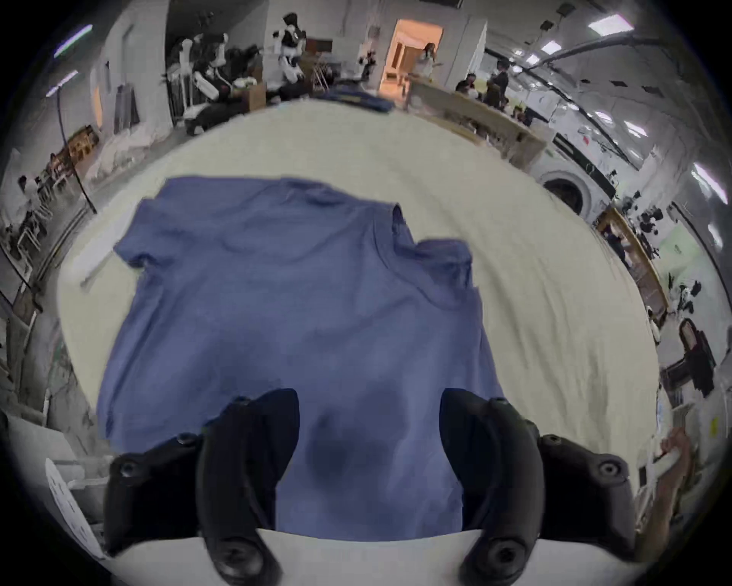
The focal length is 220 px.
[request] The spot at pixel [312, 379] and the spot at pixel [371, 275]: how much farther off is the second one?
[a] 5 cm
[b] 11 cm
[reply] [a] 5 cm
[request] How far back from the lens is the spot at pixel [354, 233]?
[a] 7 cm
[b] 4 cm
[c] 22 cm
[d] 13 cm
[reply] [c] 22 cm
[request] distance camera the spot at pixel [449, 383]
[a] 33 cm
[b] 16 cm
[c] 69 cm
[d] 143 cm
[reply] [b] 16 cm
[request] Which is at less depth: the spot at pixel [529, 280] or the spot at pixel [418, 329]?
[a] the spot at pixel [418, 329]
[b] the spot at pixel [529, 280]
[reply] [a] the spot at pixel [418, 329]
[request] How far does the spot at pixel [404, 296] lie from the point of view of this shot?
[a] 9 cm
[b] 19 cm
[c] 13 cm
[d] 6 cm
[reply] [b] 19 cm
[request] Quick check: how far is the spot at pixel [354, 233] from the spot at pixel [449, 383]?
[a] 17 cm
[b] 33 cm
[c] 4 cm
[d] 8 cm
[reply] [a] 17 cm
